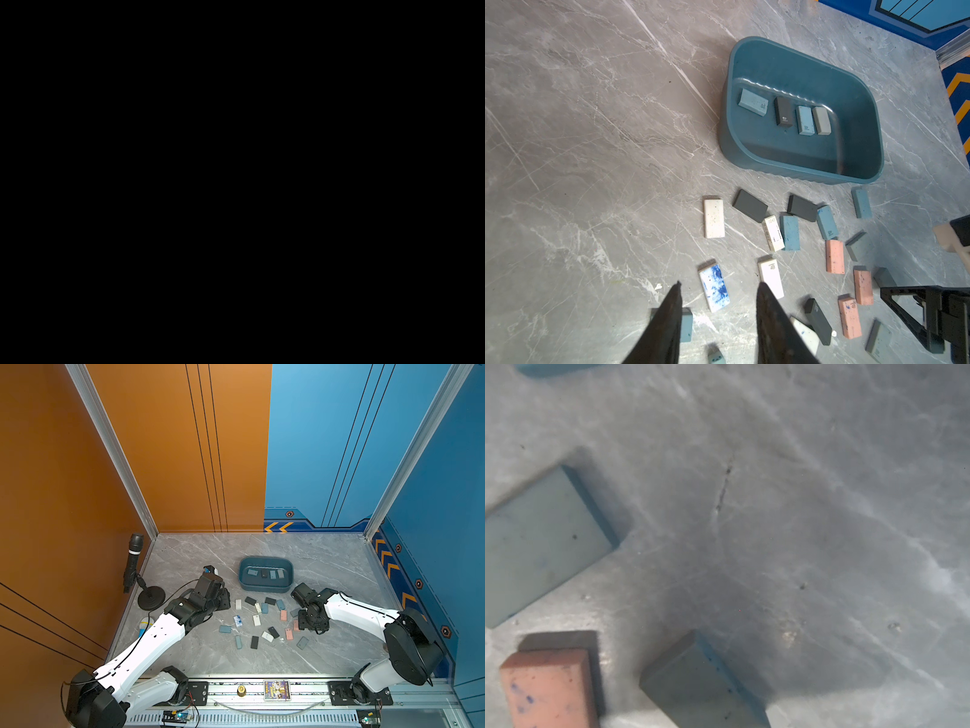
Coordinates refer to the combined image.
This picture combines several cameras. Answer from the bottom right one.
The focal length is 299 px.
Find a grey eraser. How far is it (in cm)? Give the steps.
Pixel: (702, 698)
Edge pixels: (678, 726), (735, 676)
Span in the image = √((735 − 678)² + (726 − 676)²) = 76 px
True span ≈ 2.6 cm
Distance = focal length × true span ÷ span in the image = 299 × 2.6 ÷ 76 = 10.2 cm
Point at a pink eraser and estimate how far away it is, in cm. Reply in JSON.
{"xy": [552, 712], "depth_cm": 9.8}
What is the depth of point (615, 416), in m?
0.084
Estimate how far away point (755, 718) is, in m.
0.106
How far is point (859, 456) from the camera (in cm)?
9.3
